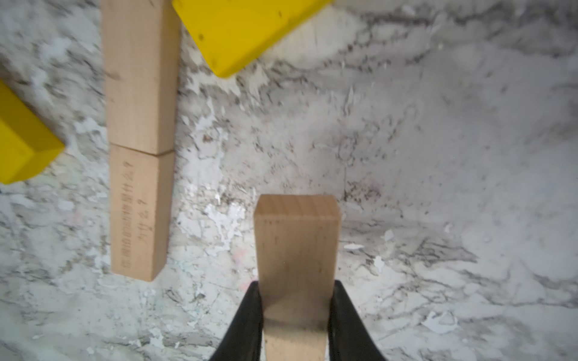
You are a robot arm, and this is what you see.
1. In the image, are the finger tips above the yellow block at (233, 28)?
no
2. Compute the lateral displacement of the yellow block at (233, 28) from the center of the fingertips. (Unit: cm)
2.4 left
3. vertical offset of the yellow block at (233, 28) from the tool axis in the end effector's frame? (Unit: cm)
10.3 up
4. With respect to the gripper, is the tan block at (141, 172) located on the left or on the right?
left
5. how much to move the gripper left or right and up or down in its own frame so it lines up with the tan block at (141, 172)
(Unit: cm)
7.6 left, 4.5 up
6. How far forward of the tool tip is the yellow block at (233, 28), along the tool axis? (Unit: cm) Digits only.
3.7
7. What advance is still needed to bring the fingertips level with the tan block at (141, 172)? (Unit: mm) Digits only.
30
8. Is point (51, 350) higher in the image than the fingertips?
no
